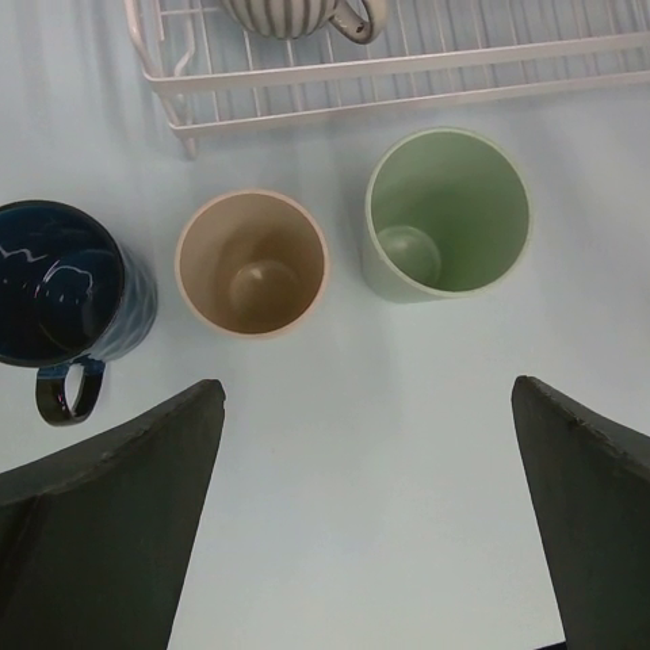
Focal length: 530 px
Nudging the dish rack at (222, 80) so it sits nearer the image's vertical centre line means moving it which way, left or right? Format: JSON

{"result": "right"}

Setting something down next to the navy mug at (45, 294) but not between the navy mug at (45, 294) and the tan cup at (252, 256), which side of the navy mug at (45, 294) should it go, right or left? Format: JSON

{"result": "left"}

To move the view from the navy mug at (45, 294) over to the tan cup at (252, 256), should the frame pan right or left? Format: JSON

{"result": "right"}

